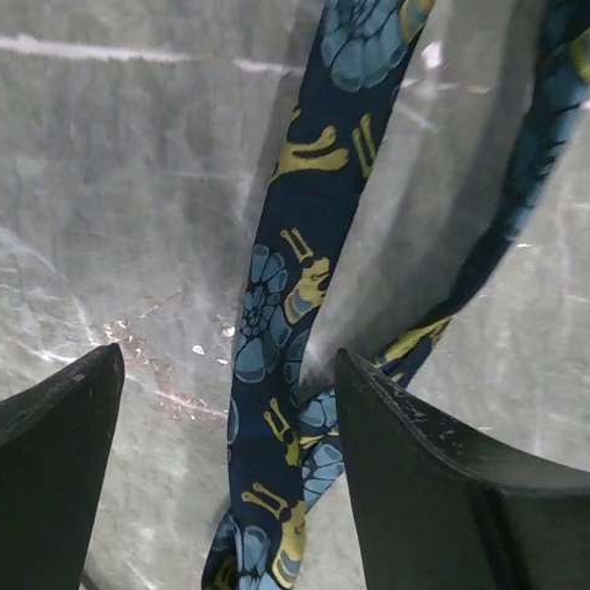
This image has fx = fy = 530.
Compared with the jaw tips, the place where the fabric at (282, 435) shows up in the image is lower.
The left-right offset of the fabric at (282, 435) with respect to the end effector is 18 millimetres right.
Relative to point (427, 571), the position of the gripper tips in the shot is higher.
